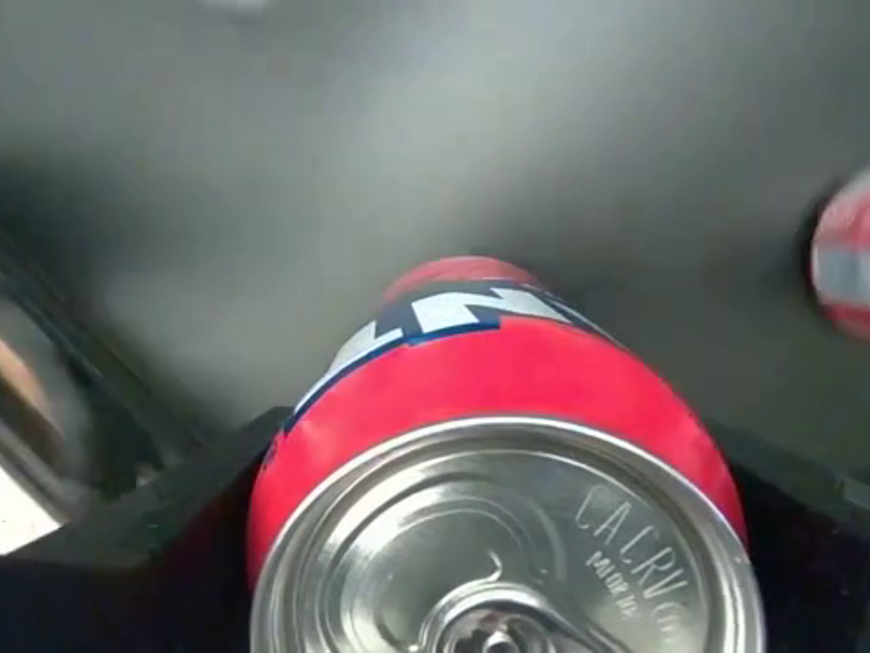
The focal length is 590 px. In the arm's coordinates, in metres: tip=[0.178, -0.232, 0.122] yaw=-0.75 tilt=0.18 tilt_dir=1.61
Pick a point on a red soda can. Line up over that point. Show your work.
Red soda can: pixel (486, 380)
Spot straight below the gripper: (470, 433)
Error right in the picture ≈ 0.004 m
Error up in the picture ≈ 0.023 m
Picture right, in the arm's axes = (cos(yaw), sin(yaw)) = (cos(-0.75), sin(-0.75)) = (0.732, -0.682)
Picture up, in the arm's axes = (-sin(yaw), cos(yaw)) = (0.682, 0.732)
Move = error right × picture right + error up × picture up = 0.004 × (0.732, -0.682) + 0.023 × (0.682, 0.732) = (0.019, 0.014) m
New position = tip + move = (0.178, -0.232) + (0.019, 0.014) = (0.197, -0.218) m
Distance to move = √(0.019² + 0.014²) = 0.024 m
Lined up before the move (within 0.02 m)? 0.024 ≥ 0.02, so no
